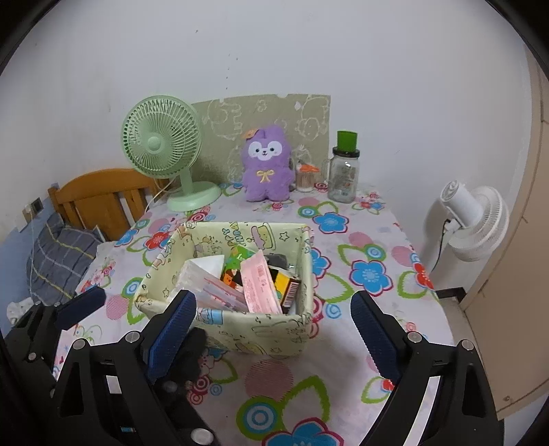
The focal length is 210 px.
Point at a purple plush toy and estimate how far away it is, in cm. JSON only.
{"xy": [267, 177], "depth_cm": 52.9}
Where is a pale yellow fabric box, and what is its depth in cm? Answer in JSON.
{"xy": [258, 333], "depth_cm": 19.4}
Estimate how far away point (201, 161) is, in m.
0.649
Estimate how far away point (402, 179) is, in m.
0.619
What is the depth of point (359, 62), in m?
0.419
